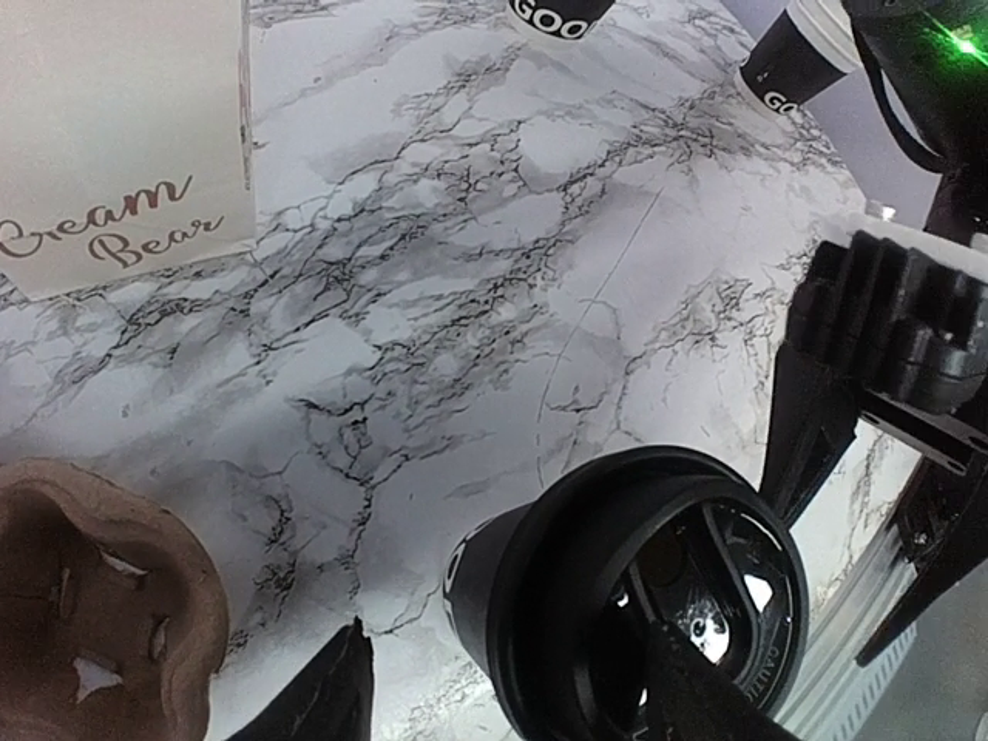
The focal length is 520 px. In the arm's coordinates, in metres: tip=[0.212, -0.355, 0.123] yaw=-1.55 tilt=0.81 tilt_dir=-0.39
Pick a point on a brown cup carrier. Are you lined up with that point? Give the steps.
Brown cup carrier: pixel (115, 621)
Where the gripper would land if it went straight down: (504, 650)
Offset right in the image ≈ -0.117 m
Offset up in the image ≈ -0.019 m (measured in the arm's xy plane; from this camera angle, the point appears above the landing spot)
Image right, in the arm's axes = (cos(yaw), sin(yaw)) = (cos(-1.55), sin(-1.55)) = (0.021, -1.000)
Image up, in the arm's axes = (-sin(yaw), cos(yaw)) = (1.000, 0.021)
Move = offset right × image right + offset up × image up = -0.117 × (0.021, -1.000) + (-0.019) × (1.000, 0.021) = (-0.021, 0.117) m
Target = tip + move = (0.212, -0.355) + (-0.021, 0.117) = (0.191, -0.238) m
Distance to move = √((-0.021)² + 0.117²) = 0.119 m
Lined up (within 0.02 m)? 0.119 ≥ 0.02, so no
